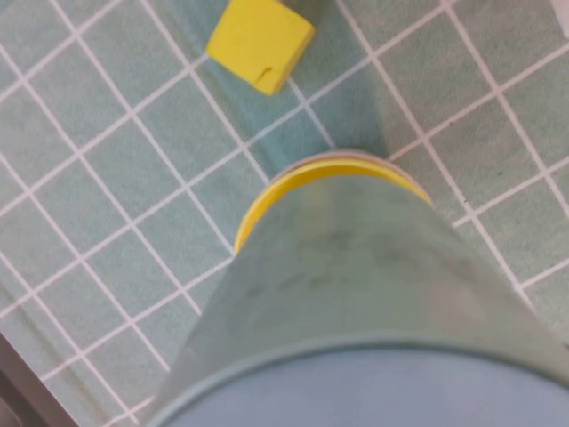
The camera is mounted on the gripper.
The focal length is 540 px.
Distance of point x=55, y=293 from the lens? Reply in plain English.
=> The range from the camera to point x=55, y=293 is 32.7 cm.
Range to point x=86, y=297? Reply in plain English.
=> Point x=86, y=297 is at a depth of 32.5 cm.
Can you estimate how far point x=20, y=284 is from point x=113, y=37? Reply in plain English.
=> The direct distance between point x=113, y=37 and point x=20, y=284 works out to 15.8 cm.
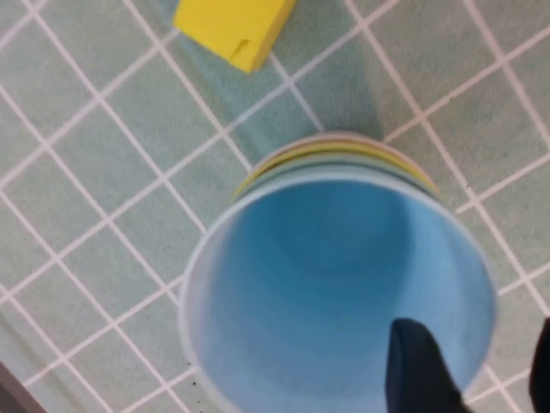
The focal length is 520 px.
Distance of point x=438, y=278 from the lens? Reply in plain English.
=> The range from the camera to point x=438, y=278 is 18.7 cm.
Range to point x=283, y=64? Reply in plain English.
=> Point x=283, y=64 is at a depth of 24.0 cm.
Can you estimate how far point x=496, y=29 is from point x=438, y=278? Reply in plain English.
=> The direct distance between point x=438, y=278 and point x=496, y=29 works out to 11.4 cm.
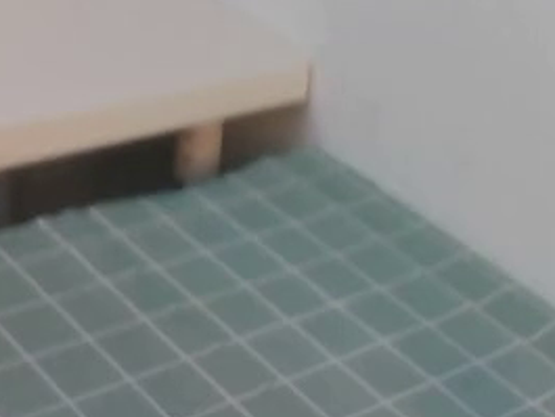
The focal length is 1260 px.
Distance of point x=405, y=135 from the lens? Reply in plain English.
=> The range from the camera to point x=405, y=135 is 88.0 cm.
Range to point x=537, y=154? Reply in plain English.
=> Point x=537, y=154 is at a depth of 78.8 cm.
Can you estimate how far point x=405, y=135 is from point x=476, y=122? Reply in plain English.
=> The direct distance between point x=476, y=122 and point x=405, y=135 works out to 7.1 cm.
